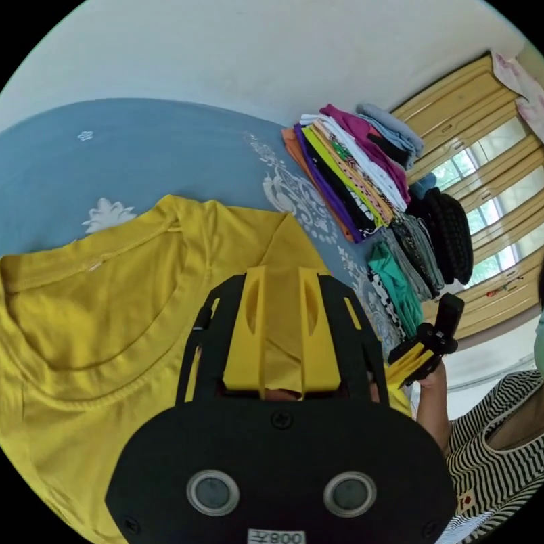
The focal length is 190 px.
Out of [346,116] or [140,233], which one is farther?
[346,116]

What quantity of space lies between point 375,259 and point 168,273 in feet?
2.080

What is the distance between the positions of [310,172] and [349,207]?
0.171 metres

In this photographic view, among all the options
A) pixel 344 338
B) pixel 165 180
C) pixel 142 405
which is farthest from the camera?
pixel 165 180

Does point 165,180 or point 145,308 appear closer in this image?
point 145,308

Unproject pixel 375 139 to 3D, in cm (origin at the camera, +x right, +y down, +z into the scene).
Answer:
(58.7, -76.7, 83.7)

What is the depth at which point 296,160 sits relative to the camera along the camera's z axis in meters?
0.588

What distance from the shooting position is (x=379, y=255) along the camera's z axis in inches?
25.62

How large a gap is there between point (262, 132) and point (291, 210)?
1.148 ft

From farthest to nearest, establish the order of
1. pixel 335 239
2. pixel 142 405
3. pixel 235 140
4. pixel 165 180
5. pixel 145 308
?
pixel 335 239, pixel 235 140, pixel 165 180, pixel 145 308, pixel 142 405

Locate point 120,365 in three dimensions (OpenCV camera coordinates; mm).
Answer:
(-151, 91, 141)

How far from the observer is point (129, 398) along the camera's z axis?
132mm

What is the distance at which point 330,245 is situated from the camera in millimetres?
495

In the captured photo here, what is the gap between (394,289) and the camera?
0.551 meters

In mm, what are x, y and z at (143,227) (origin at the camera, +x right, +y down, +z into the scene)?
(-164, -57, 207)

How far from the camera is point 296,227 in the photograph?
40.1 centimetres

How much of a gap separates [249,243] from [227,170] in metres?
0.178

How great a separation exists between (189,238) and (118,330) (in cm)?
14.4

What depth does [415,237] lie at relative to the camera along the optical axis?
0.774 meters

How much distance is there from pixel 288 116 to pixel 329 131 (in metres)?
0.353

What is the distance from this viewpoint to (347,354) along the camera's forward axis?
6.8 centimetres

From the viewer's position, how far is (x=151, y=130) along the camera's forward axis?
0.895ft

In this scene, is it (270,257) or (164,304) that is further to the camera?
(270,257)
